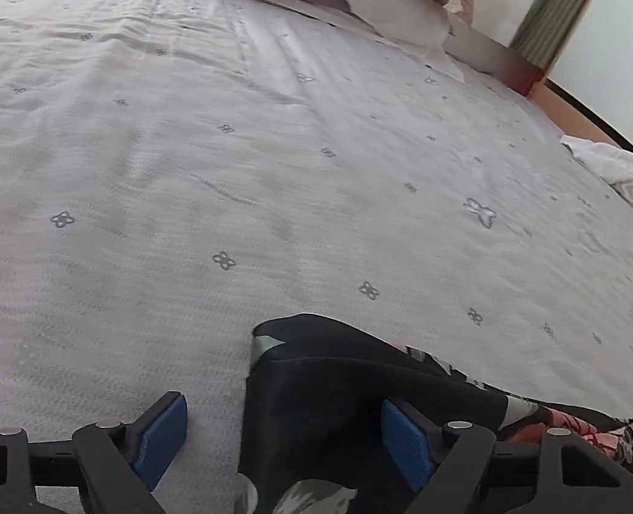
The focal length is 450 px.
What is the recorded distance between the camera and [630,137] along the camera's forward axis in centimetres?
118.1

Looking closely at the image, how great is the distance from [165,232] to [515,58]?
185.9 centimetres

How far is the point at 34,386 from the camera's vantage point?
0.443 ft

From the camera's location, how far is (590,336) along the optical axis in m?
0.354

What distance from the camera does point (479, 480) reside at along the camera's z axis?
0.238 ft

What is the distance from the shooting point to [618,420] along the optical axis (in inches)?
9.96

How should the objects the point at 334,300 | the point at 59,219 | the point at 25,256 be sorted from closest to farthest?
the point at 25,256 → the point at 59,219 → the point at 334,300

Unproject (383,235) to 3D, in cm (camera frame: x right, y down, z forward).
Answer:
(4.6, -1.6, 31.5)

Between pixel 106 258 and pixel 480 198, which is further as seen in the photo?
pixel 480 198

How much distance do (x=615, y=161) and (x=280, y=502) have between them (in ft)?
4.214

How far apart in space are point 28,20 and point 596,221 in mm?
889

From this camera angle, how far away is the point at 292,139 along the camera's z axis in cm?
37.2

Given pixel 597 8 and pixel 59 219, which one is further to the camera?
pixel 597 8

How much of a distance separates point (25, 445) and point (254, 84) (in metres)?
0.424

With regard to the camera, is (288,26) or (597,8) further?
(597,8)

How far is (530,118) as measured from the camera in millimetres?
1144

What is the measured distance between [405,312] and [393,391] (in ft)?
0.384

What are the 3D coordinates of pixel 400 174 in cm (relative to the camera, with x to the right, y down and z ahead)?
(7.9, -7.8, 41.7)

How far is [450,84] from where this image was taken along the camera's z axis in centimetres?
99.2

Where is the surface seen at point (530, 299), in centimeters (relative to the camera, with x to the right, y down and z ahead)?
(17.8, 3.3, 34.7)

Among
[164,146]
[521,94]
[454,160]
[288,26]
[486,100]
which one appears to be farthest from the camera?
[521,94]

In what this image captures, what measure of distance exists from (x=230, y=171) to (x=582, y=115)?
1.545 meters

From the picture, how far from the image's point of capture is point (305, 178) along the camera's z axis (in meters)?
0.328
